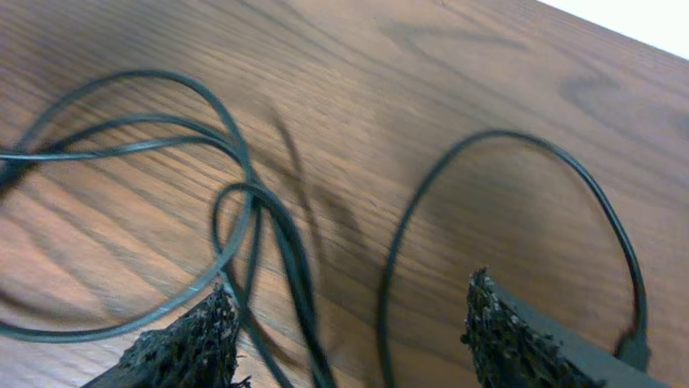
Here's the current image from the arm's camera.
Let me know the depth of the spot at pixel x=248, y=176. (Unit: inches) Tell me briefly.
The estimated depth of the spot at pixel x=248, y=176 from the camera is 7.8 inches.
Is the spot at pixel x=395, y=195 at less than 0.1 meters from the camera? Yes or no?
No.
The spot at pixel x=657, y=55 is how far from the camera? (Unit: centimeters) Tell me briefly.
The spot at pixel x=657, y=55 has a depth from the camera of 29.1 centimeters.
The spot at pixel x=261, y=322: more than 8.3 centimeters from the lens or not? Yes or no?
Yes.
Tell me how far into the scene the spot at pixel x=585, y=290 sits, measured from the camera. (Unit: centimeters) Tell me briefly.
The distance between the lens and the spot at pixel x=585, y=290 is 19.7 centimeters.
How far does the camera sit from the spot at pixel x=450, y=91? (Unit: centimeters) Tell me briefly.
The spot at pixel x=450, y=91 appears at a camera distance of 24.5 centimeters.
